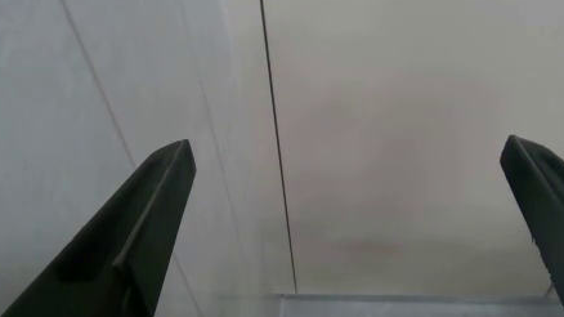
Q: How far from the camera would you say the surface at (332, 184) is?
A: 492 mm.
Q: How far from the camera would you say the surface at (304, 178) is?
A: 489 mm.
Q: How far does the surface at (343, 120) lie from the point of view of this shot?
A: 428 mm.
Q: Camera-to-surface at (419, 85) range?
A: 392 mm.
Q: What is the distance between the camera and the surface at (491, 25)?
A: 344 mm.
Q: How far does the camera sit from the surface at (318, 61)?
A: 384 mm.
